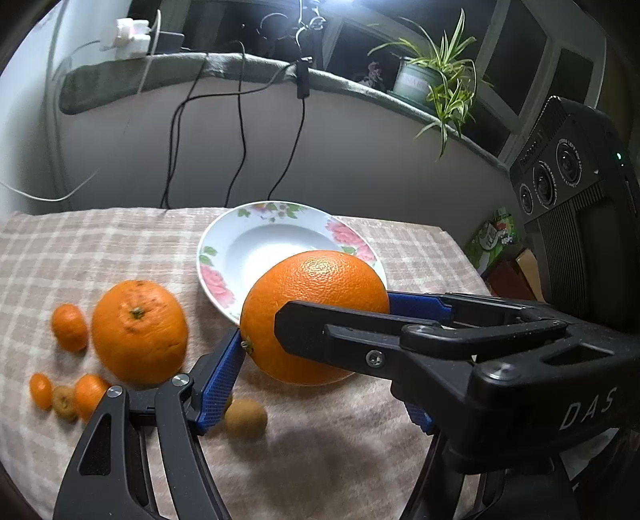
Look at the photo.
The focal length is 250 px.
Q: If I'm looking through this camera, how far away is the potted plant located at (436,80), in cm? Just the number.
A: 36.1
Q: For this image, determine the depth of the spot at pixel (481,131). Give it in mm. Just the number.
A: 1184
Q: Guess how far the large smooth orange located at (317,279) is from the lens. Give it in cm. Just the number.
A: 10.4
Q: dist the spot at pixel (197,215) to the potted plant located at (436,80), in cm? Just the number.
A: 52.5
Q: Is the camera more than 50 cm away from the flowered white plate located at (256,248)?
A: No.
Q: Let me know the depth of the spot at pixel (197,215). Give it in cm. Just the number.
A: 27.5
